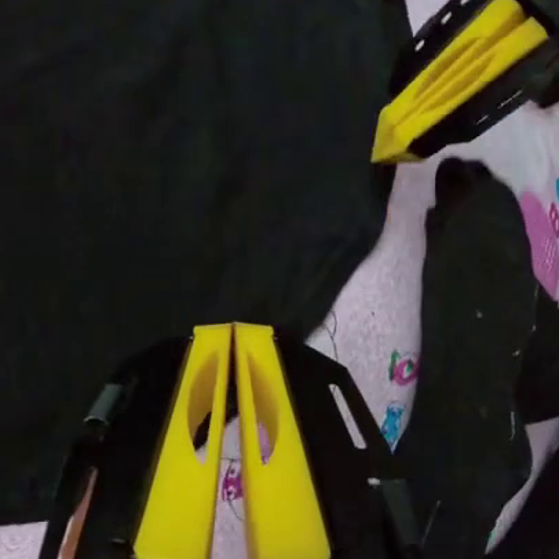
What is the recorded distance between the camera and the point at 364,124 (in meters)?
0.244

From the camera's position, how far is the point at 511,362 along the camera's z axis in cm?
20.9

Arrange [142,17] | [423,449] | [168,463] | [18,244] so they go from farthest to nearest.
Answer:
[423,449]
[142,17]
[18,244]
[168,463]

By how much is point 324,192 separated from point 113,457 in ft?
0.608

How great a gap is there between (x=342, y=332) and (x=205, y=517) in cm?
16.9

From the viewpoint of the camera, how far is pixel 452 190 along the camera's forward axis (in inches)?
9.71

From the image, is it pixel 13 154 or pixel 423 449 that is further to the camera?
pixel 423 449

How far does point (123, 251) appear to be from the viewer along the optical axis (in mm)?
169

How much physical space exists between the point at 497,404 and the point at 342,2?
0.287m

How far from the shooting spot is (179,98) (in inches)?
7.38

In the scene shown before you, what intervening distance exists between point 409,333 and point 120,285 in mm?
182

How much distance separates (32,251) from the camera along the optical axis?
0.149 meters

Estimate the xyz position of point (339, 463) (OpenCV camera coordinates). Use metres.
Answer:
(0.014, 0.039, 0.078)

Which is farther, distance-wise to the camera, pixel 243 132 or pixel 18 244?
pixel 243 132

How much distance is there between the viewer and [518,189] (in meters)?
0.346

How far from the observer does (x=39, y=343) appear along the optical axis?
14.7 cm

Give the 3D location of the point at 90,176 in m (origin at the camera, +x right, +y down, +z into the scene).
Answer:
(-0.086, -0.050, 0.164)

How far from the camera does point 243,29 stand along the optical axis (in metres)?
0.208

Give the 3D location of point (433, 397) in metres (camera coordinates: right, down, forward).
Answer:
(0.098, 0.070, 0.227)

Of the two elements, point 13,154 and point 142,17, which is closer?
point 13,154

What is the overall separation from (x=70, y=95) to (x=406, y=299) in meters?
0.227

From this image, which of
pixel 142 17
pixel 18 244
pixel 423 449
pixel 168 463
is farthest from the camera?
pixel 423 449

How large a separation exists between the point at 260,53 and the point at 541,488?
0.462 meters
